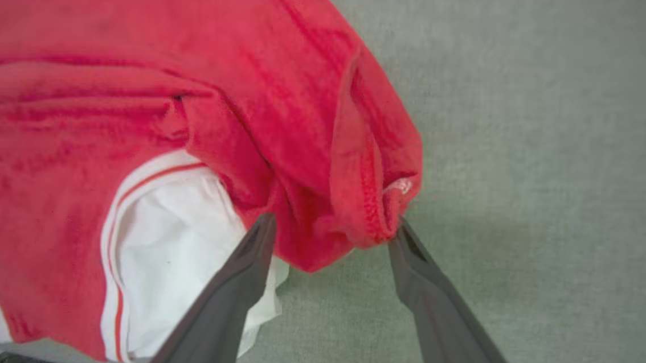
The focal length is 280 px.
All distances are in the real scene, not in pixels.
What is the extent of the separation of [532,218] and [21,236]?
0.28 m

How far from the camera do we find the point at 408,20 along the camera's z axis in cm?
15.1

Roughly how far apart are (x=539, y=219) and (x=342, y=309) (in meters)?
0.11

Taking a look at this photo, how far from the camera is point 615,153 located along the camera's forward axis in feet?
0.45

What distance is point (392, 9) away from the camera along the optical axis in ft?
0.50

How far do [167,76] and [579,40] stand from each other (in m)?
0.22

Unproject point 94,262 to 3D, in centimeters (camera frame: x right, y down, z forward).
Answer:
(-12.6, 4.5, 15.3)

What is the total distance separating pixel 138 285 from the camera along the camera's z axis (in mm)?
137

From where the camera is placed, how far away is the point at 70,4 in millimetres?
159

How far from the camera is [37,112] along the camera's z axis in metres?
0.15

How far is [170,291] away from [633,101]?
259mm

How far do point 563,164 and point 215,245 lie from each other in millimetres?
173

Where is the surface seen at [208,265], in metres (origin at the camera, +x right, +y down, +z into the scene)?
(-0.051, 0.038, 0.127)

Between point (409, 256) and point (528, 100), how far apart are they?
0.393 feet

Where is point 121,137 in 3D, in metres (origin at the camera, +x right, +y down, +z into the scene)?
(-0.109, -0.023, 0.150)

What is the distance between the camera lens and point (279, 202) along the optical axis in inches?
5.07

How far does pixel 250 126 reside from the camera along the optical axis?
0.440ft

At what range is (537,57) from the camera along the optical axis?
14.5 centimetres
